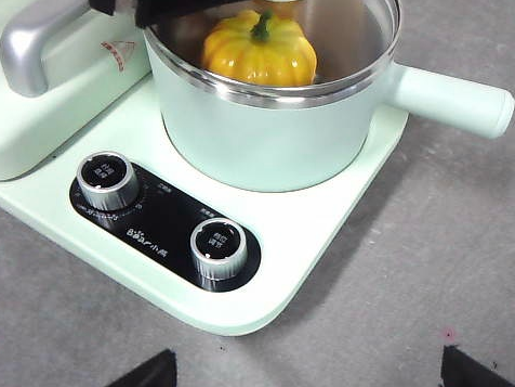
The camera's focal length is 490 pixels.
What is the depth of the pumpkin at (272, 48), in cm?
34.0
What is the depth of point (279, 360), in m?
0.34
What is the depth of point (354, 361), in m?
0.34
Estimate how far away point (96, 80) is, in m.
0.33
